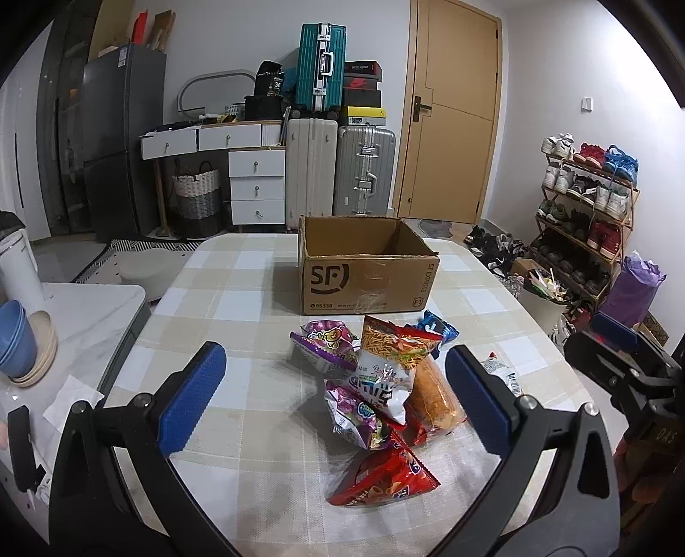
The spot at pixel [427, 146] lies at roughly 190 centimeters from the camera.
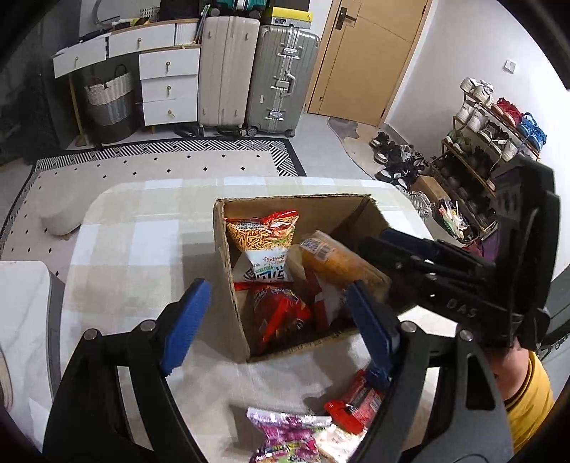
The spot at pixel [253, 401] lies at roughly 19 centimeters from the camera.
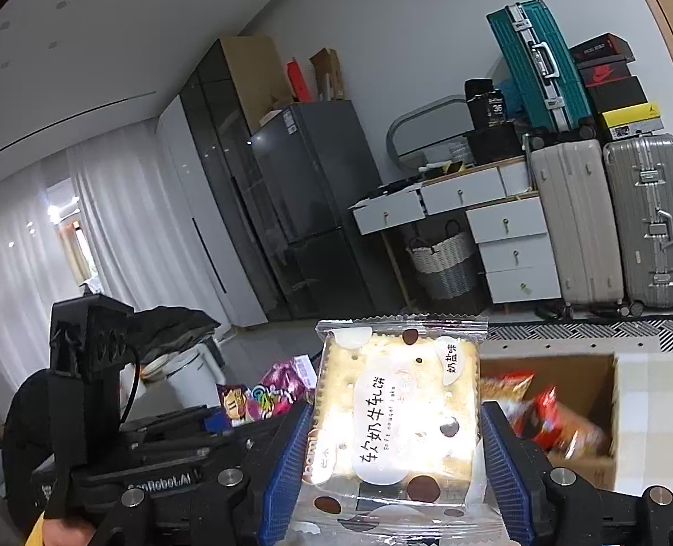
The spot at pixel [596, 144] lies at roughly 101 centimeters from the camera.
